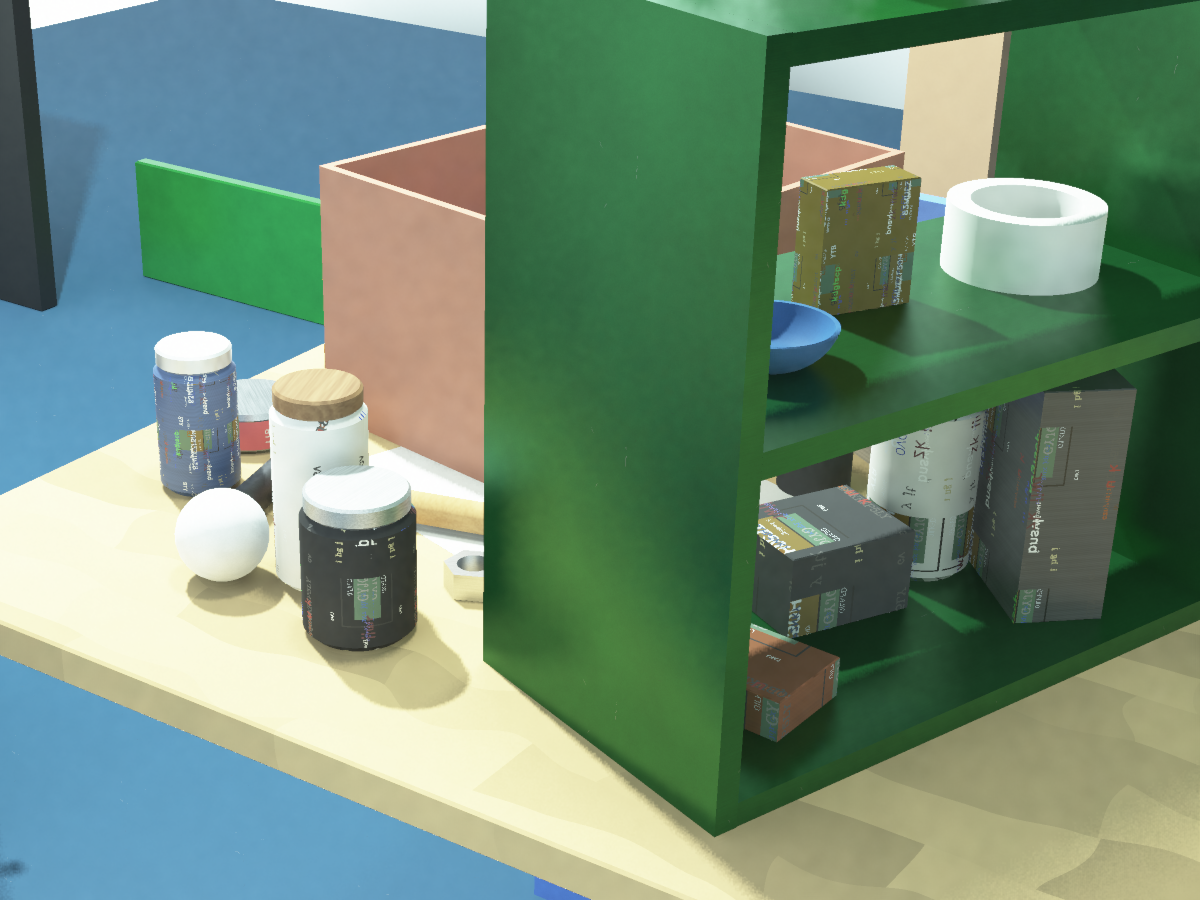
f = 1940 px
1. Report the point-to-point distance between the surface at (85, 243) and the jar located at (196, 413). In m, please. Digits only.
3.47
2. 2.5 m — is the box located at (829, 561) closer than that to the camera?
Yep
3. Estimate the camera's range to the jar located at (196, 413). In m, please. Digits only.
1.49
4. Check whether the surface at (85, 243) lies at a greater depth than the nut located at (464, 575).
Yep
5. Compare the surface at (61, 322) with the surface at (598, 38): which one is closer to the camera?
surface at (598, 38)
